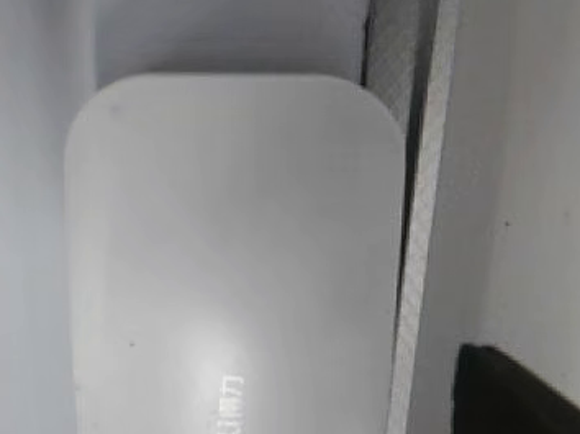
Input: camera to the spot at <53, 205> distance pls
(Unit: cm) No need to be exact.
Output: About 18 centimeters.
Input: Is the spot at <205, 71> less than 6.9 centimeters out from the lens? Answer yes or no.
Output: No.
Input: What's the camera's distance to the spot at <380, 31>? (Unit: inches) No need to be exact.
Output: About 7 inches.
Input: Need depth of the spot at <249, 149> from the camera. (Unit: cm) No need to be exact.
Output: About 15 centimeters.
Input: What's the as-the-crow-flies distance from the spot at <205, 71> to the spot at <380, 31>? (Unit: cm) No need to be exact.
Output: About 4 centimeters.
